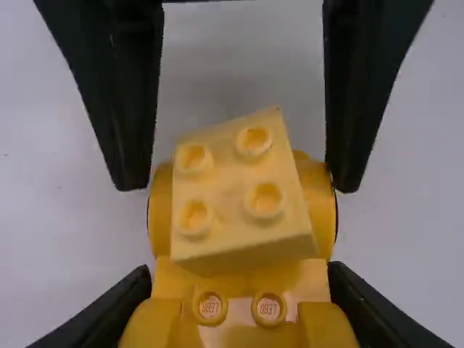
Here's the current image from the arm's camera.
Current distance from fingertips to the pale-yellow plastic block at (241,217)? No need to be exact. About 4 cm
